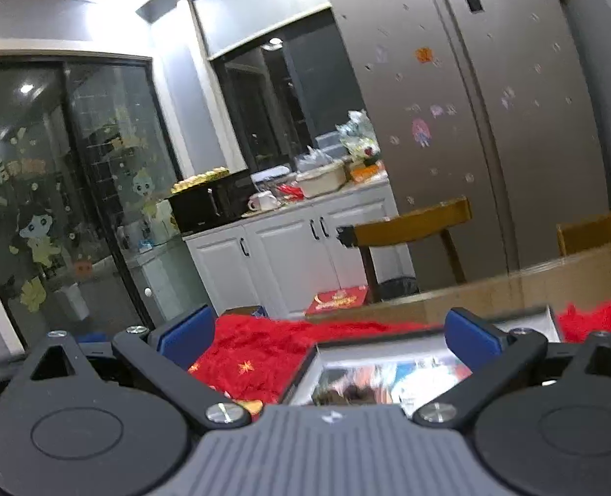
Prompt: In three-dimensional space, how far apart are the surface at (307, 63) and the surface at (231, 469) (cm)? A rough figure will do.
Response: approx. 243 centimeters

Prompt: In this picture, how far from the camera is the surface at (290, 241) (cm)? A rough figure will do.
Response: approx. 207 centimeters

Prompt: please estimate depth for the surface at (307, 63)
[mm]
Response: approx. 2155 millimeters

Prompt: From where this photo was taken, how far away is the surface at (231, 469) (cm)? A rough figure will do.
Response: approx. 5 centimeters

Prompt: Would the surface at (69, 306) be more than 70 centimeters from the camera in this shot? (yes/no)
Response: yes

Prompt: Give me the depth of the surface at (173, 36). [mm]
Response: approx. 2276 millimeters

